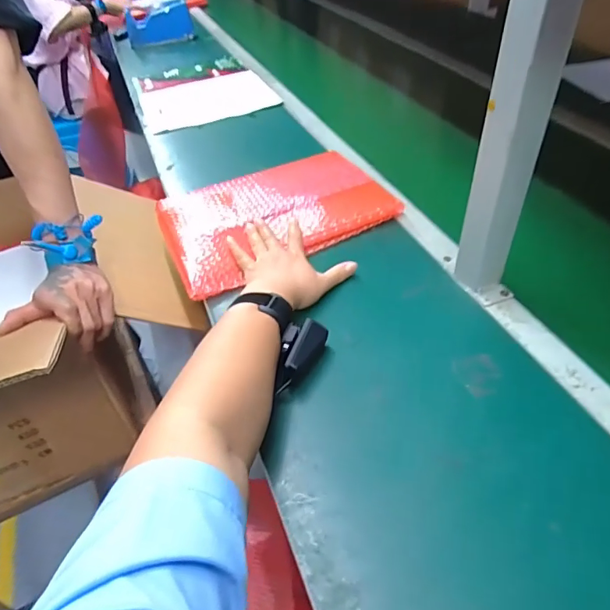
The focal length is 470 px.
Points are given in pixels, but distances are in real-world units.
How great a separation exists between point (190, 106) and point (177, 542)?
40.27 inches

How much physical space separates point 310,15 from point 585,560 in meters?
2.346

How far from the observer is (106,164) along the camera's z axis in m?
1.823

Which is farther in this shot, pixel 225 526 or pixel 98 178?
pixel 98 178

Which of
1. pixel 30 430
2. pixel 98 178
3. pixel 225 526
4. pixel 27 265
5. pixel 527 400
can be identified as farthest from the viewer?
pixel 98 178

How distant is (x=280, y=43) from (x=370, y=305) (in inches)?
86.36

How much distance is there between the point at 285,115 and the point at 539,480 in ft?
2.847

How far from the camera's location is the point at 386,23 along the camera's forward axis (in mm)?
1601

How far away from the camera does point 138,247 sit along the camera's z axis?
755 mm

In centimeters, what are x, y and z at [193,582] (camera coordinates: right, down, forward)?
(-5.7, 14.2, 23.9)

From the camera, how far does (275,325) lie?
18.28 inches

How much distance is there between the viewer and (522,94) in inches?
16.14

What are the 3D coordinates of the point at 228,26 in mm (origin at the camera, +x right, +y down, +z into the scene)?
(-406, -1487, 2497)

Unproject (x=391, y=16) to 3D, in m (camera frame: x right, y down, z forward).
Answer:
(0.287, -0.959, 1.558)

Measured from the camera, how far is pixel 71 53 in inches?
65.70

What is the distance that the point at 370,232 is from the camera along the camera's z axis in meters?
0.673

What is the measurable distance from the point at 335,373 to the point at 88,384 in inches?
14.16

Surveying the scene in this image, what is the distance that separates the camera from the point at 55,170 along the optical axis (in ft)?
1.882

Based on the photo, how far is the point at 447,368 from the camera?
1.605 ft

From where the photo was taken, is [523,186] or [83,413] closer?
[523,186]

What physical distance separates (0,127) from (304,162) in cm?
42.7

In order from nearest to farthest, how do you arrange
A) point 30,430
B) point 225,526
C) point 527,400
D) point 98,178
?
point 225,526 → point 527,400 → point 30,430 → point 98,178

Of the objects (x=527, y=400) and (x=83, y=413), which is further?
(x=83, y=413)
